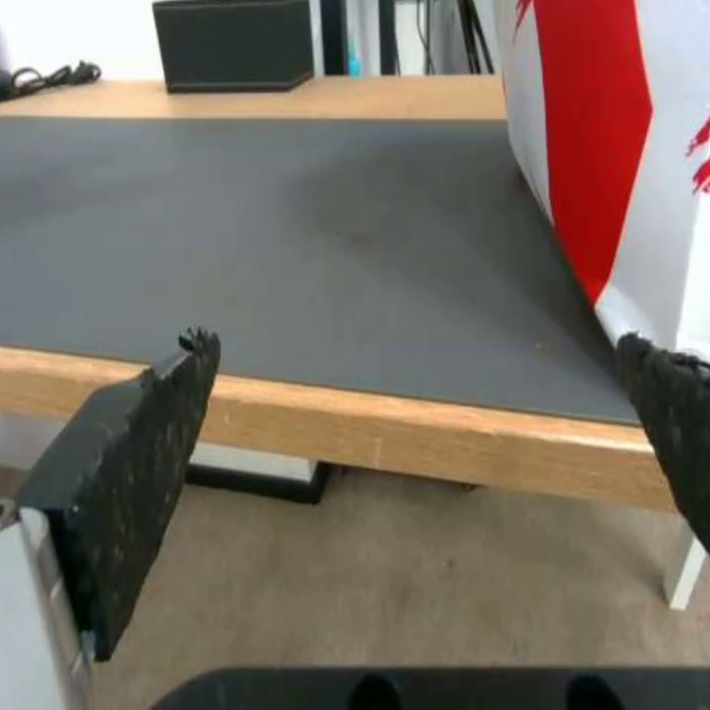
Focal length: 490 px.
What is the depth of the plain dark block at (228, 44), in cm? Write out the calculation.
Real size ≈ 22.3 cm
Endpoints: (160, 48), (310, 40)
Size in pixels = √((310 − 160)² + (48 − 40)²) = 150 px
Depth = focal length × real size ÷ size in pixels = 490 × 22.3 ÷ 150 = 72.8 cm
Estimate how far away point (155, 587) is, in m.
1.10
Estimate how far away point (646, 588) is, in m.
1.07
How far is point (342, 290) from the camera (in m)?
0.31
